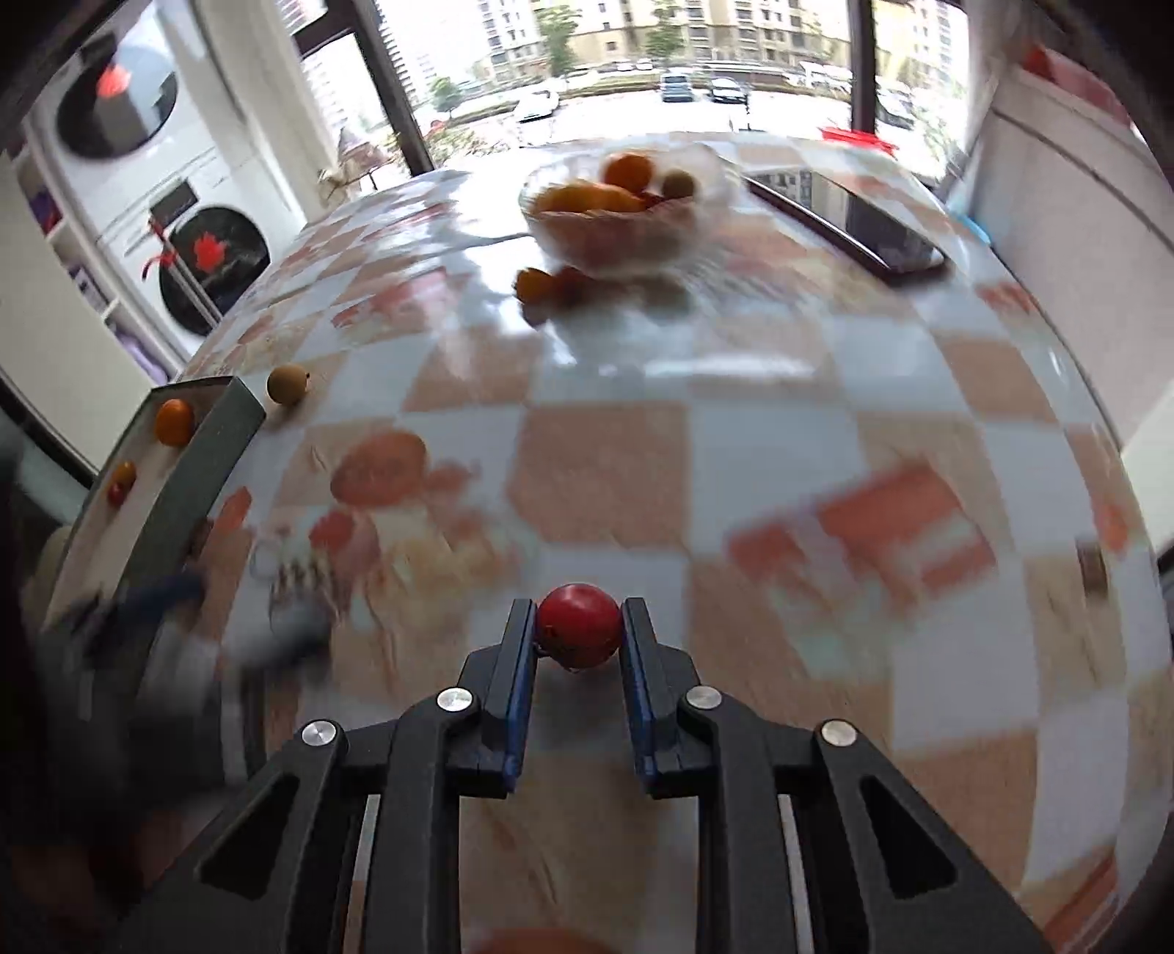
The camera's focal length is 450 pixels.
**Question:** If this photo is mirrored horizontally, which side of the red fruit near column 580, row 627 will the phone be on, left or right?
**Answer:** Left.

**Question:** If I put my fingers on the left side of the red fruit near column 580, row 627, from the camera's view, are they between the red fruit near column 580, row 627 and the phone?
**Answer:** No.

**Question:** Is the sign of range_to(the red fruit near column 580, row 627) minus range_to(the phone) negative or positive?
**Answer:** Negative.

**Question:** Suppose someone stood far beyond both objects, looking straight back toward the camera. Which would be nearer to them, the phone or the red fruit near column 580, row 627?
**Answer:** The phone.

